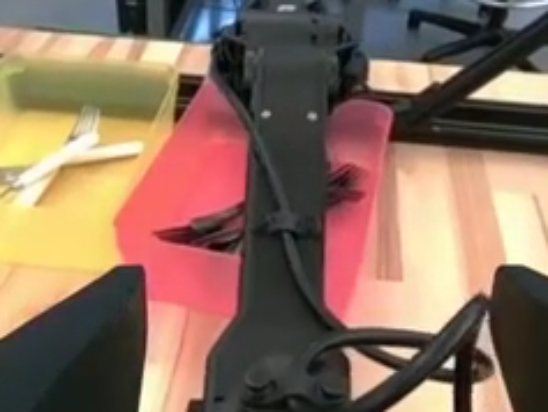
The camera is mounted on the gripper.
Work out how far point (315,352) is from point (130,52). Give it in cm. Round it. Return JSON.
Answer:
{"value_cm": 71}
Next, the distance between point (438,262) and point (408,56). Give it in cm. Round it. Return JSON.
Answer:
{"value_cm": 210}
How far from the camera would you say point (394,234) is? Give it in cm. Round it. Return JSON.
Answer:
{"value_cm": 67}
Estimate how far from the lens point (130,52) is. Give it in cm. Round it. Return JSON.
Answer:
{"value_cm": 90}
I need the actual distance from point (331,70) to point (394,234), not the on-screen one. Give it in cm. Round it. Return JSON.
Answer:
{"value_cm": 29}
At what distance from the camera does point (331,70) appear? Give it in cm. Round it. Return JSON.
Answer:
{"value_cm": 41}
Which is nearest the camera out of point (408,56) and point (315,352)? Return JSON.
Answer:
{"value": "point (315,352)"}
